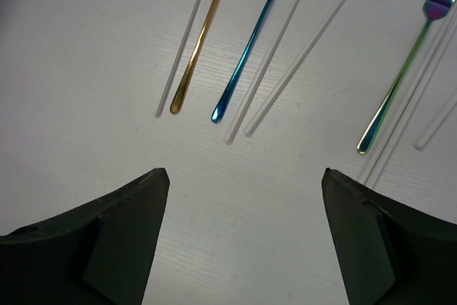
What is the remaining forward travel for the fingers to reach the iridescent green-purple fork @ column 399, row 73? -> 6.0 inches
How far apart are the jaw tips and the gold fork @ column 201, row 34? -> 9.2 inches
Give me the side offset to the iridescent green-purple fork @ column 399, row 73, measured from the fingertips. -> 5.9 inches to the right
